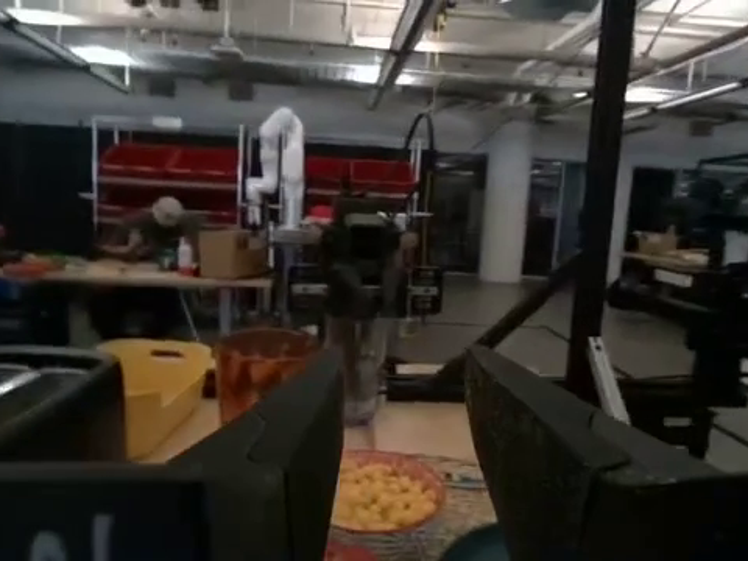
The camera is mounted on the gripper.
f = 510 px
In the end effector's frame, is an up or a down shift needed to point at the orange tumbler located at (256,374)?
down

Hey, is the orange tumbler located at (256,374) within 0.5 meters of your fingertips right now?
yes

